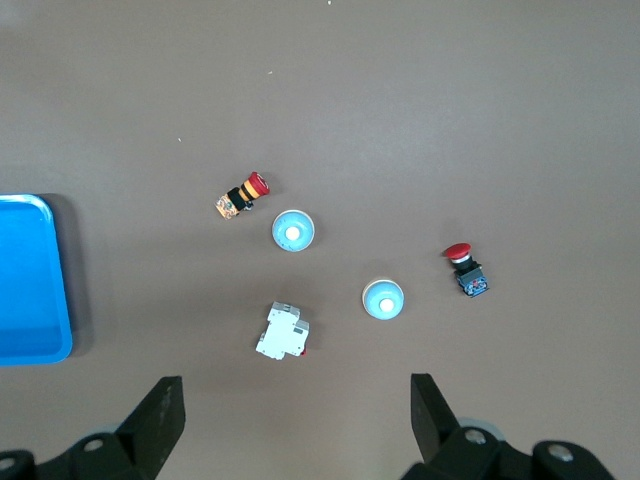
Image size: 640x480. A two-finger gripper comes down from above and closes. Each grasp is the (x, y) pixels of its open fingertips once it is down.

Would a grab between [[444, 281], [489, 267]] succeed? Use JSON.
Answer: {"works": true}

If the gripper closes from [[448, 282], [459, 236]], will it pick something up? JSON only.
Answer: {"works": true}

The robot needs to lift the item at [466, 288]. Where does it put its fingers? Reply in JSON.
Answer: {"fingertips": [[447, 276], [481, 260]]}

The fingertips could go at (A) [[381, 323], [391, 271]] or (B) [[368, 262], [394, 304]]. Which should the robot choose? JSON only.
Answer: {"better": "A", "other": "finger_hits_object"}

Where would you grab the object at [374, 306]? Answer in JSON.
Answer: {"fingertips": [[359, 308], [405, 285]]}

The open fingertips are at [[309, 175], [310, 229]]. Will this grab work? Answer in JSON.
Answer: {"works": false, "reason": "finger_hits_object"}

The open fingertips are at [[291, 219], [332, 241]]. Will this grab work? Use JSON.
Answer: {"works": false, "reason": "finger_hits_object"}

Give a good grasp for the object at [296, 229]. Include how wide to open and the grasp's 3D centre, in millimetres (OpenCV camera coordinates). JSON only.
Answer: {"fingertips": [[271, 216], [317, 242]], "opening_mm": 80, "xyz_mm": [-42, -18, 586]}

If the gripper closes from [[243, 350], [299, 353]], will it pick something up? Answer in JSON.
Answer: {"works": false, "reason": "slips"}

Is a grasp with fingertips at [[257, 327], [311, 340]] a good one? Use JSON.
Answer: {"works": true}

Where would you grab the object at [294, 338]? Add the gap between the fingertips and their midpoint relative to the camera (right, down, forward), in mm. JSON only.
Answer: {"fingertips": [[261, 321], [312, 339]], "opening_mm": 86, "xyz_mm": [-56, 141, 613]}

